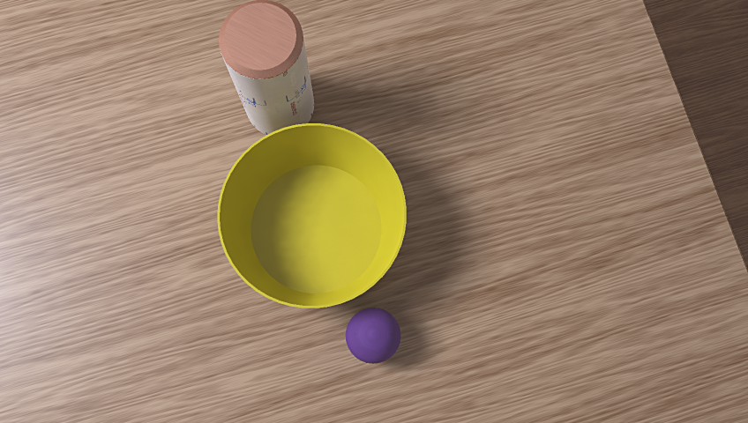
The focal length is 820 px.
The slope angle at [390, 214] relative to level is 73°.
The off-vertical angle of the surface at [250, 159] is 11°.
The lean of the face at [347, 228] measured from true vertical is 90°.
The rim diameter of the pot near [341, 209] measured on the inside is 0.127m.
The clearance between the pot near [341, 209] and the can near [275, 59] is 0.010m.
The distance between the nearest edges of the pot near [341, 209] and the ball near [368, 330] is 0.014m.
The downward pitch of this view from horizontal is 78°.
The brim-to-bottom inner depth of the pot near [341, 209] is 0.055m.
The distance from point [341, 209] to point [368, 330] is 0.102m.
